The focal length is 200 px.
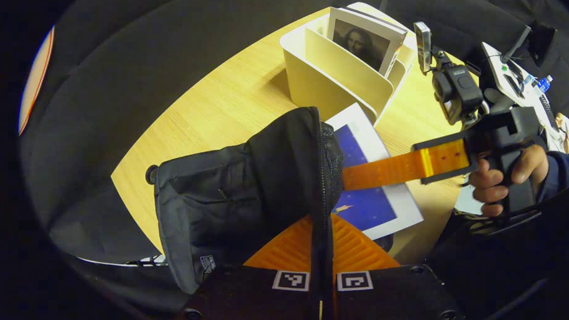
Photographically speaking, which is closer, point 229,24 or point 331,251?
point 331,251

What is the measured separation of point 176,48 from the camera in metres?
0.374

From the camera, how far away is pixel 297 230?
116 mm

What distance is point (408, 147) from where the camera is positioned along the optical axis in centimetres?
43.5

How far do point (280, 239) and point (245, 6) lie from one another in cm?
63.3

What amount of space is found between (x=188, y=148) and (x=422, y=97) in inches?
27.44

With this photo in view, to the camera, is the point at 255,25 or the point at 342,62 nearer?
the point at 342,62

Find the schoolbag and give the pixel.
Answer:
[242,186]

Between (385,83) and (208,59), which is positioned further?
(208,59)

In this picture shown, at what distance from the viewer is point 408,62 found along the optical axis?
409 millimetres

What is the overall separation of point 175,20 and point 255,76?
311mm

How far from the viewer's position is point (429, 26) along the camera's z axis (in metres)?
0.669

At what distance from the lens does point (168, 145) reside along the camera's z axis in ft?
1.586

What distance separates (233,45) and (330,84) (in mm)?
408

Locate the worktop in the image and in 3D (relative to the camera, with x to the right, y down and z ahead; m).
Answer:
(217, 105), at (-0.192, -0.166, 0.514)

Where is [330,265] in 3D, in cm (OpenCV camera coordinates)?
(1.9, 5.7, 8.0)

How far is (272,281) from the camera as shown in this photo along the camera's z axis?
0.220ft

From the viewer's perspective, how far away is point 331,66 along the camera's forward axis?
396 mm

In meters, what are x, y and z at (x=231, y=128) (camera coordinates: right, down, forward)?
(-0.137, -0.086, 0.487)
